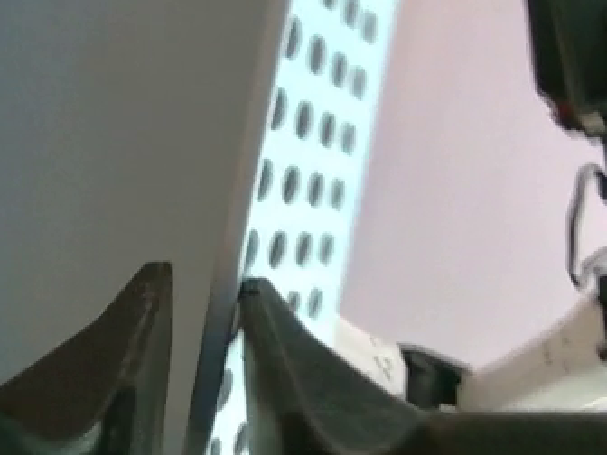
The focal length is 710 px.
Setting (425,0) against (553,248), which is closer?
(425,0)

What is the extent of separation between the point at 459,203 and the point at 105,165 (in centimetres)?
66.6

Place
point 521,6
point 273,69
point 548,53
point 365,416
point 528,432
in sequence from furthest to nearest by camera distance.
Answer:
point 521,6 → point 548,53 → point 273,69 → point 365,416 → point 528,432

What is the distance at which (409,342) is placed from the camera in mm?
914

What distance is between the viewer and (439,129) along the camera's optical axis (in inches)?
32.06

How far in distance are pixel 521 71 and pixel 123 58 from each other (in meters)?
0.65

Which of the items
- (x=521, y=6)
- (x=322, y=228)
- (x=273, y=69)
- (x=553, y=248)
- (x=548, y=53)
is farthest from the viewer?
(x=553, y=248)

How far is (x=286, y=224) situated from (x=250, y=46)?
0.07 m

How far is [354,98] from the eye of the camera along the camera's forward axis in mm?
175

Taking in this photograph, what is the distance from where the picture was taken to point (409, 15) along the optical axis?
78.2 centimetres

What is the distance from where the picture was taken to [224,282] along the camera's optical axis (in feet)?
0.45

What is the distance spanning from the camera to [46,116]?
0.722 ft

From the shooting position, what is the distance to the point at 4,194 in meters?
0.23

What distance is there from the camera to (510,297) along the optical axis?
2.877 ft

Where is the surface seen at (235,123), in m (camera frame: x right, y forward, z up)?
(-0.020, 0.201, 0.030)

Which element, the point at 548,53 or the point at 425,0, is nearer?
the point at 548,53

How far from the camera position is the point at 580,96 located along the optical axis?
38.6cm

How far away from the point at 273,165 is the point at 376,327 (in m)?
0.79

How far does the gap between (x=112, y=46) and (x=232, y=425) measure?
0.13 meters

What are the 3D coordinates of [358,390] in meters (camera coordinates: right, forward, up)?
(0.006, 0.085, -0.019)

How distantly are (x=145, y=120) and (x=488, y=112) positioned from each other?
0.65 meters

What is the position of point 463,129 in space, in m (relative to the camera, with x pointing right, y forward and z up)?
(0.175, 0.811, 0.110)

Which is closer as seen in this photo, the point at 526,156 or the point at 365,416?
the point at 365,416
